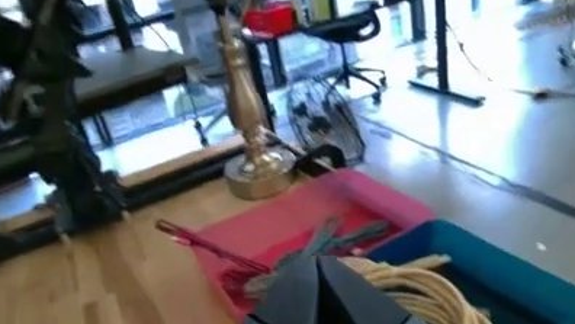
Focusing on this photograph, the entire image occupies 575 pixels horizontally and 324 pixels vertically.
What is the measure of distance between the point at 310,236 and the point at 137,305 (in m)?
0.249

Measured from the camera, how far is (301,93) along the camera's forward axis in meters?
3.419

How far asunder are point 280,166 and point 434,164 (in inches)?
73.44

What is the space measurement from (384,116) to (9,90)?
111.45 inches

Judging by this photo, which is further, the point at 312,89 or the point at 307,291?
the point at 312,89

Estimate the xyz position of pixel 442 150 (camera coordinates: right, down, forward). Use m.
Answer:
(0.853, -0.061, 2.628)

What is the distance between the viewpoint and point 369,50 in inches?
157.88

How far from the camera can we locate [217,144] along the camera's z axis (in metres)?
1.019

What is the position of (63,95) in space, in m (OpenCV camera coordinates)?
(-0.318, -0.094, 0.665)

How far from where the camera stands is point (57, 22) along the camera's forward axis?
24.07 inches

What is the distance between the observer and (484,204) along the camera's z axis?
209.9 cm

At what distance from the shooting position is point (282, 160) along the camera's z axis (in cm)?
82.2

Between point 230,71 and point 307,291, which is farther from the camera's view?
point 230,71

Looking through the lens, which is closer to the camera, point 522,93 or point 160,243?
point 160,243

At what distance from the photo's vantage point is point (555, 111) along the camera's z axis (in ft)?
9.116

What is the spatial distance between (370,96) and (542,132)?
129.0 cm

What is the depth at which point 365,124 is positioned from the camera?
3.162m

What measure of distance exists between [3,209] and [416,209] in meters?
0.931

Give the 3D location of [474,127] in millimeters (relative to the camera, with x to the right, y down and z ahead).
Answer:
(1094, -202, 2803)

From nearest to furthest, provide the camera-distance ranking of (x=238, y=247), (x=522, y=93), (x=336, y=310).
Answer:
(x=336, y=310), (x=238, y=247), (x=522, y=93)

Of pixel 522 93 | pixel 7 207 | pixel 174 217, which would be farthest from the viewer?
pixel 522 93

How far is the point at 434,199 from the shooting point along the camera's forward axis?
220.2cm

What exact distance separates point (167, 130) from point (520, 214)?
7.944ft
